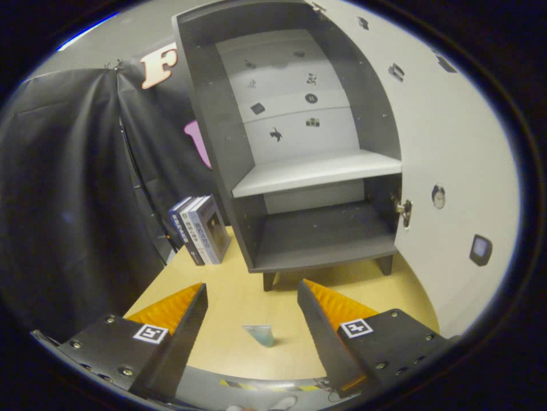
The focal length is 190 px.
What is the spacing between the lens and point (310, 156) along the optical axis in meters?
0.503

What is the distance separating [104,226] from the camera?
0.545 meters

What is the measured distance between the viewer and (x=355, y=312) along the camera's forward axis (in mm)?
88

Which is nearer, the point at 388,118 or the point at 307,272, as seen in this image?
the point at 388,118

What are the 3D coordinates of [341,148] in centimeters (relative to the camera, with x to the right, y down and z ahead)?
(20.4, -19.4, 50.7)

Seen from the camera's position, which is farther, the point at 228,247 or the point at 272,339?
the point at 228,247

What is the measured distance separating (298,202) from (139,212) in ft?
2.360

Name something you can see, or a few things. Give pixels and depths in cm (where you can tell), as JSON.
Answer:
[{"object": "light wooden table", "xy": [236, 297], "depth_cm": 42.8}, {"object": "pale shelf", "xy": [318, 171], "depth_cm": 32.3}, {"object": "black cloth wall", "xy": [65, 200]}, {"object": "dark grey cabinet", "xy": [281, 142], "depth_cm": 51.2}, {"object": "hinge", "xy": [403, 210], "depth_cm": 28.1}]

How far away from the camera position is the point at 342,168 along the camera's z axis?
1.045 ft

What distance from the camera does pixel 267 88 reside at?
1.460 feet

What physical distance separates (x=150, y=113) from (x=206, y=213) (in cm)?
55.7

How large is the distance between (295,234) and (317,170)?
0.668 ft

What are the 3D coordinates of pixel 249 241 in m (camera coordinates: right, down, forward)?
(-0.048, 0.085, 0.378)

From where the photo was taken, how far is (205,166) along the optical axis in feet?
2.187

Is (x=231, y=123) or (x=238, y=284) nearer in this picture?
(x=231, y=123)

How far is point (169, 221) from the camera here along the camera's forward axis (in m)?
0.765

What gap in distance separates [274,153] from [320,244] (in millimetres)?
314

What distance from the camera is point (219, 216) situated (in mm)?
639
